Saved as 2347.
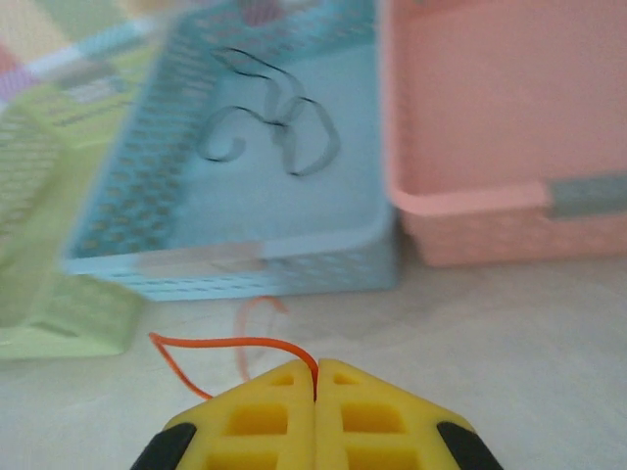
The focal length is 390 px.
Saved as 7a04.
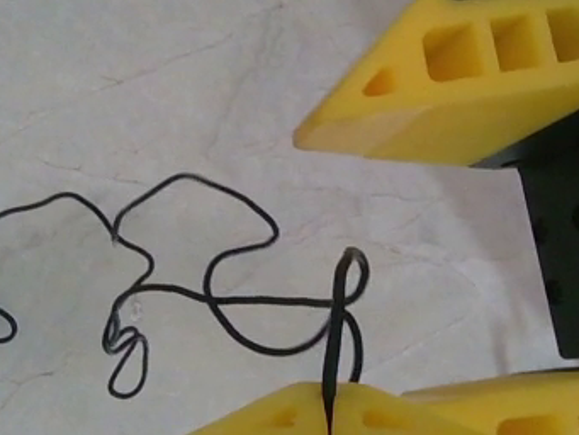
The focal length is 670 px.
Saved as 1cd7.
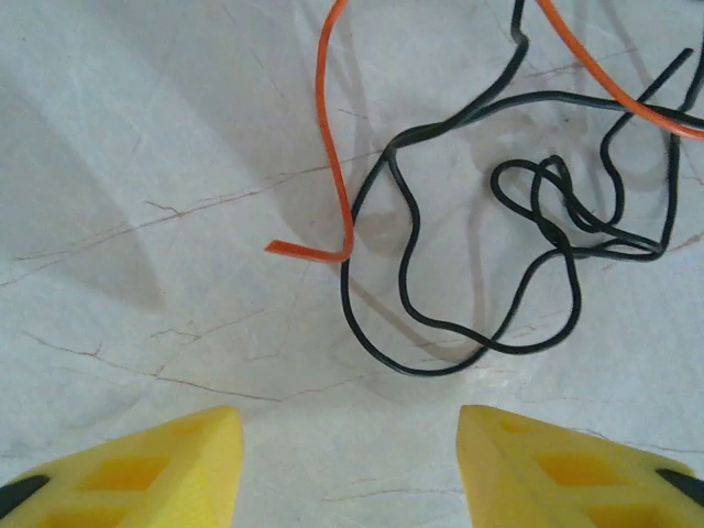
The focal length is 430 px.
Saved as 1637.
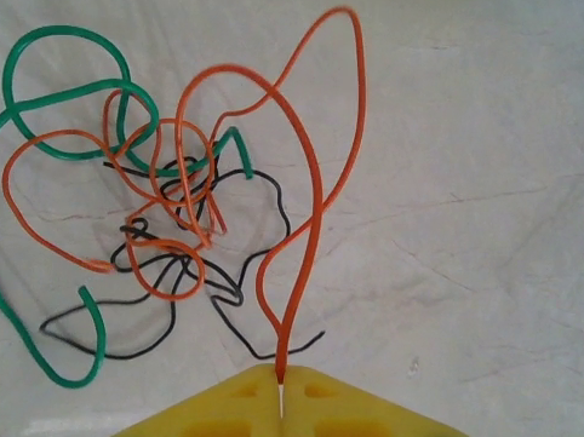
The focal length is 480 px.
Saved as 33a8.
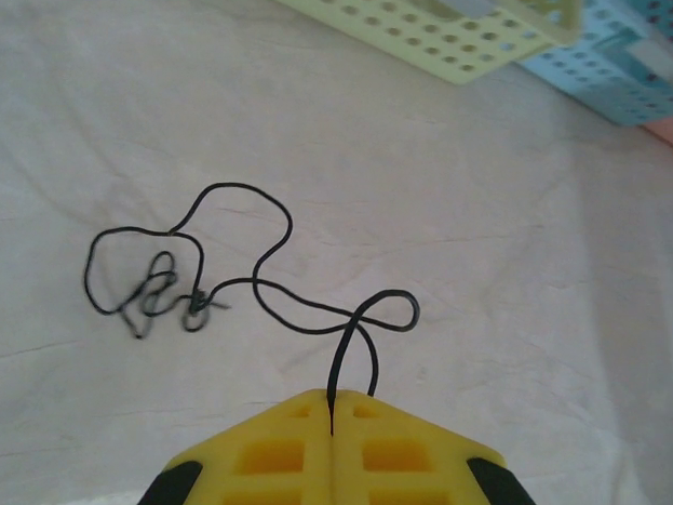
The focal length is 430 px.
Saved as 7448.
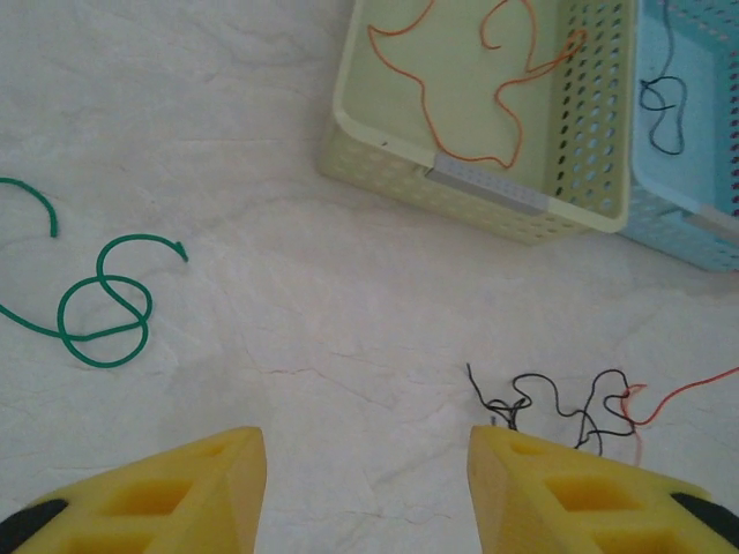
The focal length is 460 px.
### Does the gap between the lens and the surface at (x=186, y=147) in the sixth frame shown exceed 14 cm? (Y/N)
Y

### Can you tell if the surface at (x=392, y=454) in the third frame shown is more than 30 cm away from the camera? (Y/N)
N

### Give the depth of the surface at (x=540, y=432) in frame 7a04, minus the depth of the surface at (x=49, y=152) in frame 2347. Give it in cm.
-34.8 cm

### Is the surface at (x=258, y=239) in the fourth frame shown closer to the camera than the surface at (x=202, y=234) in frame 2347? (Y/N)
Y

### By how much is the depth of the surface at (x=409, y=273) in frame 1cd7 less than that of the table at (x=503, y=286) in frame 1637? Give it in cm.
16.4 cm

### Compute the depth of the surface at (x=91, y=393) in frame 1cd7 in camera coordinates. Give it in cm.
Approximately 10.2 cm

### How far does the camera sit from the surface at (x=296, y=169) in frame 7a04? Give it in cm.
Approximately 31.9 cm

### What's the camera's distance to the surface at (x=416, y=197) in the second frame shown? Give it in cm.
Approximately 36.6 cm

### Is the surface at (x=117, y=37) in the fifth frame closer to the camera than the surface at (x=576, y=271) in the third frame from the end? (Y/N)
Y

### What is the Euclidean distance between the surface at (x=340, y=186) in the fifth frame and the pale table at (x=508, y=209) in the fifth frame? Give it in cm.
Approximately 14.2 cm

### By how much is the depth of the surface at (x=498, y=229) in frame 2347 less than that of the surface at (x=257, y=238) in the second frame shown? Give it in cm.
11.5 cm

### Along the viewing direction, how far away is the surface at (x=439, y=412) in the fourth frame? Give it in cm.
Approximately 25.6 cm

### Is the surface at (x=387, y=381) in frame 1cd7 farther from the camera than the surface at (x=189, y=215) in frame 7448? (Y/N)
N

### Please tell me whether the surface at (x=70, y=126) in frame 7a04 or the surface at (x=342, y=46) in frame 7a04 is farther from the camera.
The surface at (x=342, y=46) in frame 7a04

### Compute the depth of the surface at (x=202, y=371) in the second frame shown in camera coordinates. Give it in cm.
Approximately 28.4 cm

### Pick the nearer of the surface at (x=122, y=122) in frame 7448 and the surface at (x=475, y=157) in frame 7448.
The surface at (x=122, y=122) in frame 7448

